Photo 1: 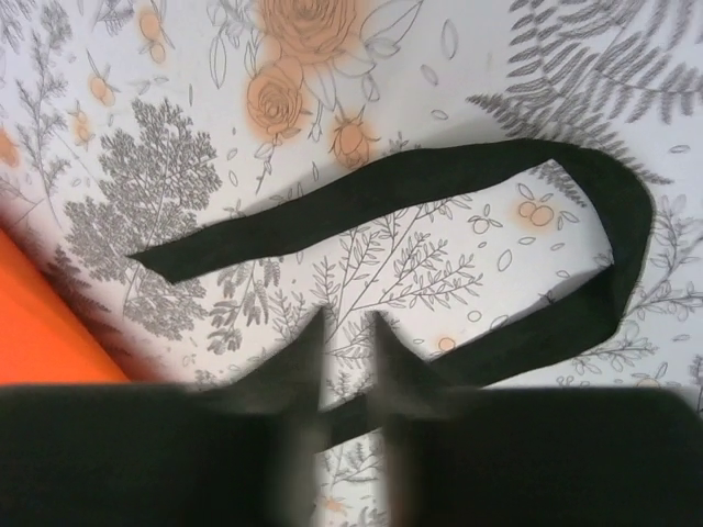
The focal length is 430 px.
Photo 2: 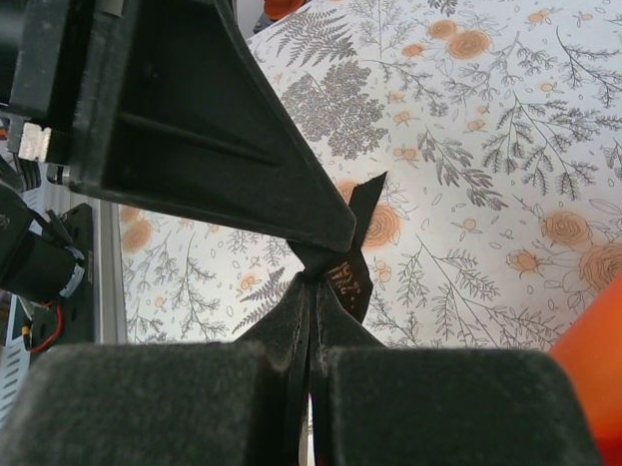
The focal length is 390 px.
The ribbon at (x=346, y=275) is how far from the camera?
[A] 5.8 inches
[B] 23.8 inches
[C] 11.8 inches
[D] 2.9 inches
[A] 5.8 inches

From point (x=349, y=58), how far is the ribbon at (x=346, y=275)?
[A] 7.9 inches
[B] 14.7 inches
[B] 14.7 inches

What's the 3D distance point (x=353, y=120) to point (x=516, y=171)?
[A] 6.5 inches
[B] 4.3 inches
[A] 6.5 inches

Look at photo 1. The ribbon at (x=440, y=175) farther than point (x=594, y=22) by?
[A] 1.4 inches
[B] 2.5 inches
[A] 1.4 inches

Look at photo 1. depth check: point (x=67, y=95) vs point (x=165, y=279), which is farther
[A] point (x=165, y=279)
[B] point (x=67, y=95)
[A] point (x=165, y=279)

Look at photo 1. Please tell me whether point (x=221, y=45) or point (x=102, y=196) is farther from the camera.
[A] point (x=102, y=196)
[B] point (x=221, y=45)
[A] point (x=102, y=196)

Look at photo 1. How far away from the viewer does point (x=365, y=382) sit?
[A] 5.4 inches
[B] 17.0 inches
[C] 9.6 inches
[C] 9.6 inches

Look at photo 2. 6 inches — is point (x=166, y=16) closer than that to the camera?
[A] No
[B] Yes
[B] Yes

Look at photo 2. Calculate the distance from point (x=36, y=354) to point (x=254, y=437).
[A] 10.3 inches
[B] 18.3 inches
[B] 18.3 inches

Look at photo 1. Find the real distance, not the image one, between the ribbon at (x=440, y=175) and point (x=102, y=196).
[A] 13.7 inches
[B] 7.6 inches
[B] 7.6 inches

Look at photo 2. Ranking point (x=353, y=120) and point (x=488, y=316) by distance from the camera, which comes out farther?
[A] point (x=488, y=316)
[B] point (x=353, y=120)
[B] point (x=353, y=120)

